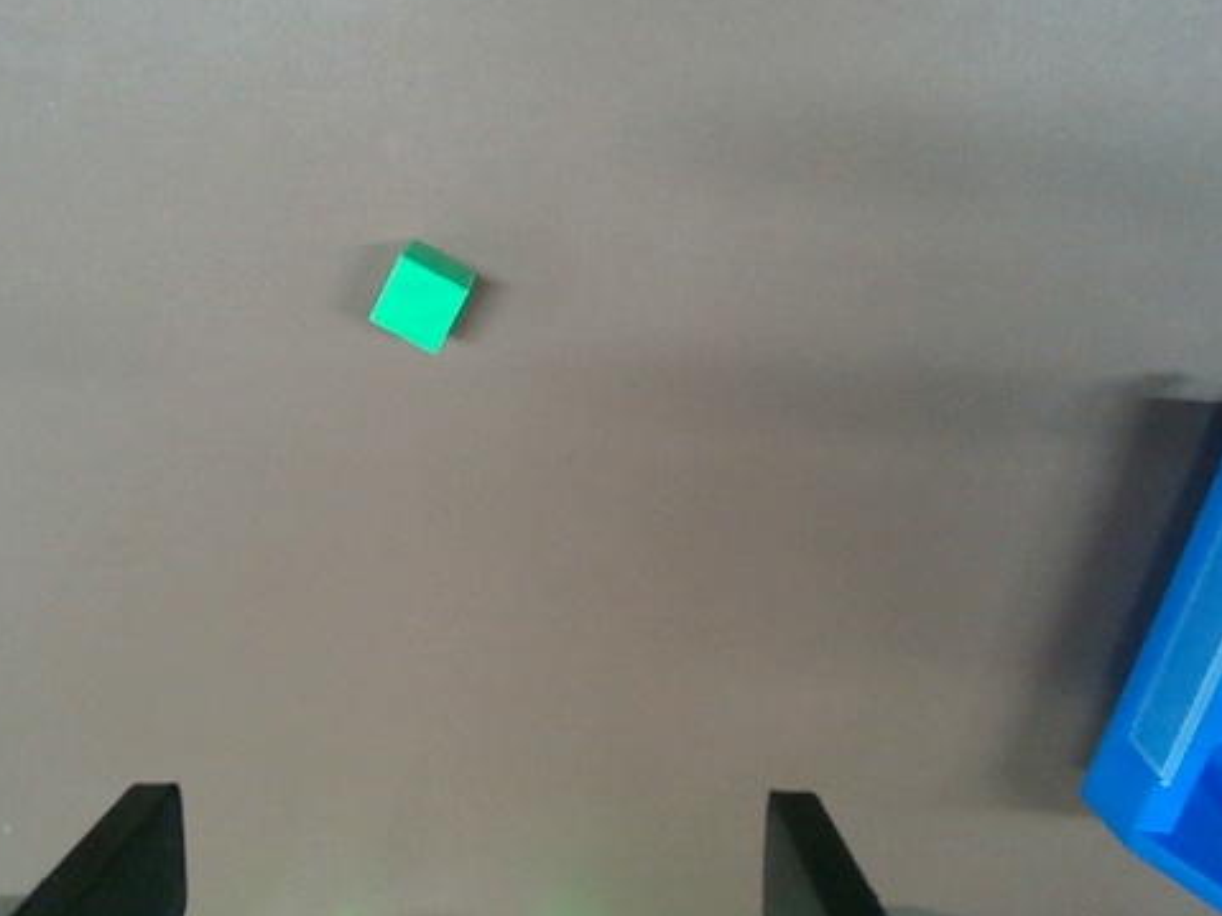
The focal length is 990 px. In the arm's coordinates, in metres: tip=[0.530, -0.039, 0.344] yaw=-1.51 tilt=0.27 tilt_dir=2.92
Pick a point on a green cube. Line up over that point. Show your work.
Green cube: pixel (419, 304)
Spot straight below the gripper: (568, 367)
Offset right in the picture: about -0.067 m
Offset up in the picture: about 0.037 m
Picture right, in the arm's axes = (cos(yaw), sin(yaw)) = (cos(-1.51), sin(-1.51)) = (0.061, -0.998)
Picture up, in the arm's axes = (-sin(yaw), cos(yaw)) = (0.998, 0.061)
Move = offset right * picture right + offset up * picture up = -0.067 * (0.061, -0.998) + 0.037 * (0.998, 0.061) = (0.033, 0.069) m
Target = tip + move = (0.530, -0.039) + (0.033, 0.069) = (0.563, 0.030) m
Distance to move = sqrt(0.033^2 + 0.069^2) = 0.076 m
Lined up before moving (within 0.02 m)? 0.076 >= 0.02, so no
